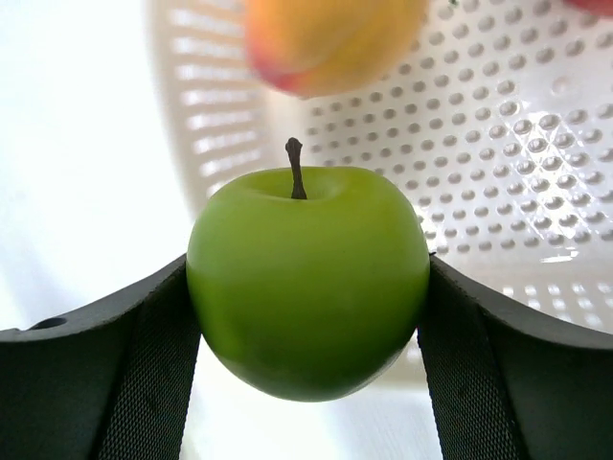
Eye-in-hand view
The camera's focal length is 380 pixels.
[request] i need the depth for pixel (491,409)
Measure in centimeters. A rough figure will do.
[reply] 8 cm.
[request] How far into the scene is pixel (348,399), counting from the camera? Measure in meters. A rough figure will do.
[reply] 0.29 m.
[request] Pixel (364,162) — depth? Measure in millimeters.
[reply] 229 mm.
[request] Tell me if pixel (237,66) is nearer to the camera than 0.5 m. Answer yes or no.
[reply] Yes.
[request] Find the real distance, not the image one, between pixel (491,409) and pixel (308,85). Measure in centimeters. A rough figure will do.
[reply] 15 cm.
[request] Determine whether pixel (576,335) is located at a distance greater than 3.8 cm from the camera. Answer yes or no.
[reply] Yes.
